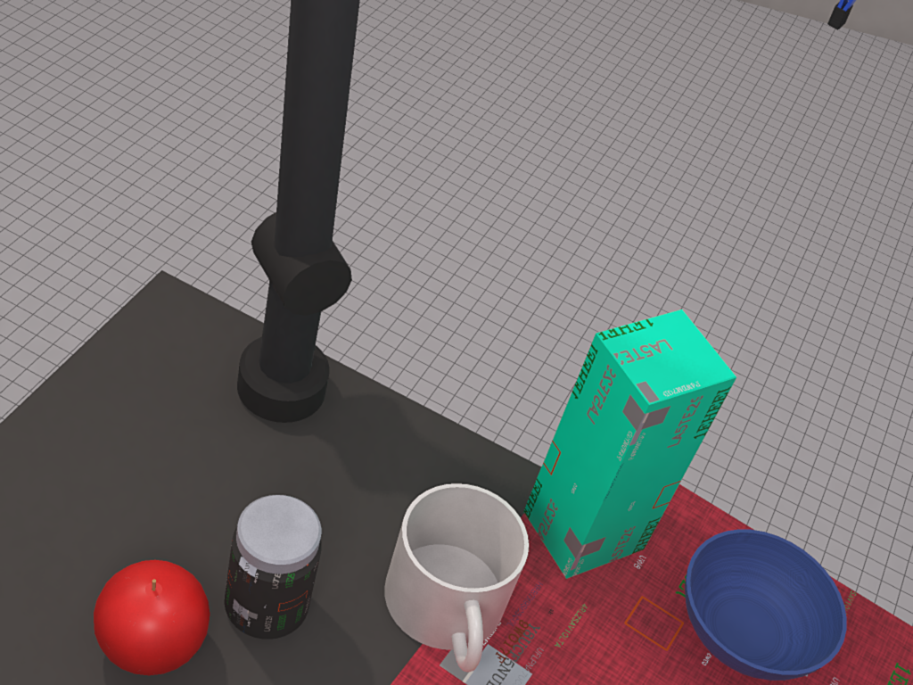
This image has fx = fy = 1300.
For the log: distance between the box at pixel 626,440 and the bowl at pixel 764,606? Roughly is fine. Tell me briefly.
Around 228 mm.
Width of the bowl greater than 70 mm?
Yes
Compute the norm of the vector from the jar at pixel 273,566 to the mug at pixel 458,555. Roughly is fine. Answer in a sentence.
My estimate is 186 mm.
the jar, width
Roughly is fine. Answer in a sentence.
It measures about 58 mm.
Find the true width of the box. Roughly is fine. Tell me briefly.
Best guess: 101 mm.
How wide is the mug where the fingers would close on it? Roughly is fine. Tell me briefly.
About 86 mm.
